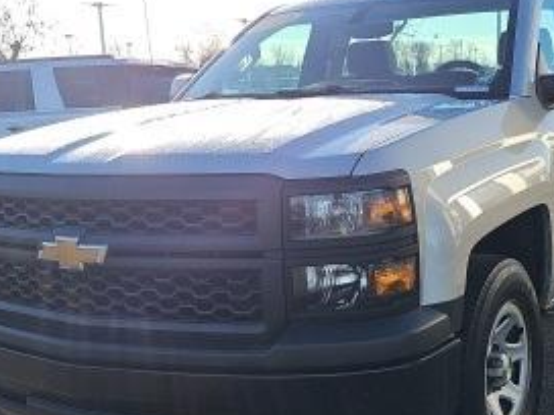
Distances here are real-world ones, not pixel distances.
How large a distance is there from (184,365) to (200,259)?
309 millimetres

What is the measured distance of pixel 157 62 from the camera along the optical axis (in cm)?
1028

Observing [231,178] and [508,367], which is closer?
[231,178]

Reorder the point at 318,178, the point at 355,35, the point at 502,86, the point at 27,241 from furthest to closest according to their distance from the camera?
the point at 355,35, the point at 502,86, the point at 27,241, the point at 318,178

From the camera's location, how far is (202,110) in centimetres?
376

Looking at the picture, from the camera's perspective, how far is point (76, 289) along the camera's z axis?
9.72 ft

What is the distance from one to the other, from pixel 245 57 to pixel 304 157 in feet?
7.08

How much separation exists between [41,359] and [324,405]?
3.13 ft

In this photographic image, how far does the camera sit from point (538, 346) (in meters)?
3.46

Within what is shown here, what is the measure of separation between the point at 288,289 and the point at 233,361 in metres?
0.25

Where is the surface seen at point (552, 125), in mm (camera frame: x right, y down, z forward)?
(1175, -356, 3810)

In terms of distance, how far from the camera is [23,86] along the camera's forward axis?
10115 millimetres

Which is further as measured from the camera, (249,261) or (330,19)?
(330,19)

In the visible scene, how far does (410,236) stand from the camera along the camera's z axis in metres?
2.64

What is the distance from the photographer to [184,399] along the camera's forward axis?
2.66 metres

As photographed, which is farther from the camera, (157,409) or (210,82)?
(210,82)

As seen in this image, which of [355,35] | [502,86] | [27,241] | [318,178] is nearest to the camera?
[318,178]

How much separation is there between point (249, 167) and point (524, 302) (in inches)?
50.6

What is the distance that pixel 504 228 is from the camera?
11.3 feet

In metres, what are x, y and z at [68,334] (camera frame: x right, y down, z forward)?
(-0.64, 0.40, 2.92)

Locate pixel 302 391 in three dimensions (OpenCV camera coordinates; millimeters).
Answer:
(71, 515, 2530)

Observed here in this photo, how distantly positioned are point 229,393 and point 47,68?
7978 mm

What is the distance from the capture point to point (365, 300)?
2606 mm
